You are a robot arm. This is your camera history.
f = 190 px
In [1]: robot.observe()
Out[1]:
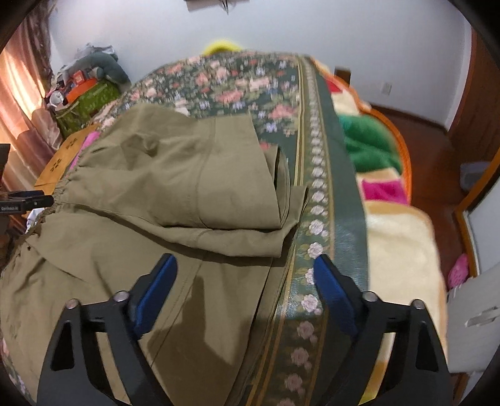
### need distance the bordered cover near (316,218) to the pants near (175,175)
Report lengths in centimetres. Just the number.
12.0

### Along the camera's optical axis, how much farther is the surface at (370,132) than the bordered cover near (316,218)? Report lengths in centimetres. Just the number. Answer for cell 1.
6.0

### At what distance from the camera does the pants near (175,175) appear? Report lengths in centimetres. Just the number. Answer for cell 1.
15.3

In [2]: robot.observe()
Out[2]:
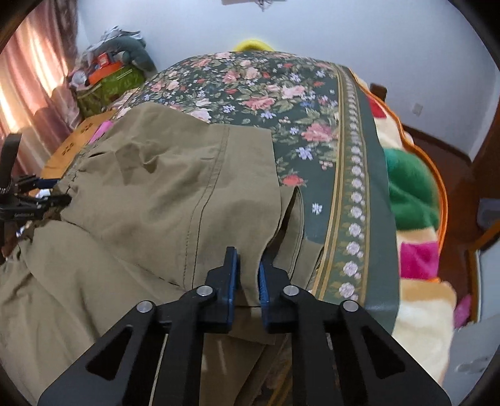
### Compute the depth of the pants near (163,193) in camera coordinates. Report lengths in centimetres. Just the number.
15.9

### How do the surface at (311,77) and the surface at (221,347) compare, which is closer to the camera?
surface at (221,347)

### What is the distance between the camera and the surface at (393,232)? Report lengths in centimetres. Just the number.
12.3

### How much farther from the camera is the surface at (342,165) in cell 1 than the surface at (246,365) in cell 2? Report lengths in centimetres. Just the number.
8.9

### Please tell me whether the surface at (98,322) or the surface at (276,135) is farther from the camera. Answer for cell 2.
surface at (276,135)

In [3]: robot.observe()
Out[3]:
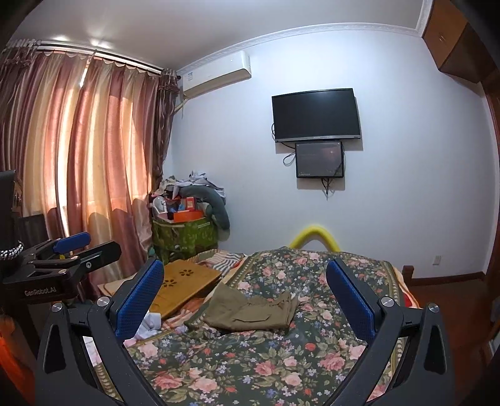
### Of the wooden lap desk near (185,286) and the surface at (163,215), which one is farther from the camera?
surface at (163,215)

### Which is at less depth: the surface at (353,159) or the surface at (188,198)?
surface at (353,159)

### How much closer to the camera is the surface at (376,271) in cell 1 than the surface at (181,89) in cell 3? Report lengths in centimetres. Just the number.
196.9

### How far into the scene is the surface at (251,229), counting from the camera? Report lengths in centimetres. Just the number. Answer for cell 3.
188.3

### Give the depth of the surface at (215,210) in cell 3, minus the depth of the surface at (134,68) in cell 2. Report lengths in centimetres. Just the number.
75.3

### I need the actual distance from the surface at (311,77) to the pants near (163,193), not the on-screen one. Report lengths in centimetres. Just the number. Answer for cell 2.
39.4

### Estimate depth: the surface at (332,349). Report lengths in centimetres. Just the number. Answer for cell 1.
8.6

